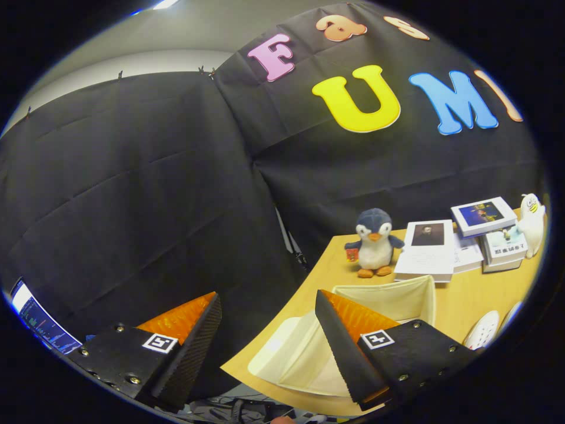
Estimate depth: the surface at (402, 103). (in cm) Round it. around 53 centimeters
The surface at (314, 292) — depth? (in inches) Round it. around 24 inches
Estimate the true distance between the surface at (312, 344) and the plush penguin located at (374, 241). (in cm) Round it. around 36 centimeters
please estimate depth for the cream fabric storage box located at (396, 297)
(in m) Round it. around 0.29 meters
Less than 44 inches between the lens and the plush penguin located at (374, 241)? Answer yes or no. yes
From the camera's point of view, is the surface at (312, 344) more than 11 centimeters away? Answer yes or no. yes
